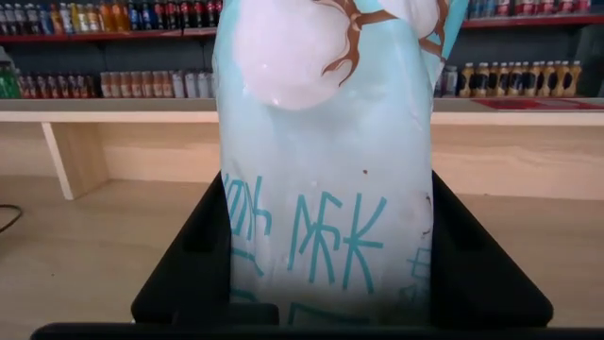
Prompt: Find the depth of the surface at (196, 32). Reply in plain English.
Response: Somewhere near 1.836 m.

Prompt: Tell which is farther away: the surface at (95, 205) or the surface at (16, 319). Reply in plain English.
Response: The surface at (95, 205) is more distant.

Prompt: Give the 3D distance separating the surface at (26, 279) and the surface at (196, 32). Reply in plain English.
Response: Somewhere around 1.794 m.

Prompt: Which is at less depth: the surface at (143, 40) or the surface at (26, 279)? Reply in plain English.
Response: It's the surface at (26, 279).

Prompt: From the camera's point of view, which is nearer: the surface at (115, 204) or the surface at (207, 66)? Reply in plain English.
Response: The surface at (115, 204) is nearer the lens.

Prompt: What's the straight distance from the surface at (207, 66) over to the surface at (95, 205)? Reply in plain English.
Response: 1.678 m or so.

Prompt: Quick check: how far is the surface at (16, 319) from the surface at (115, 204)? Reply in plain English.
Response: Roughly 0.240 m in a straight line.

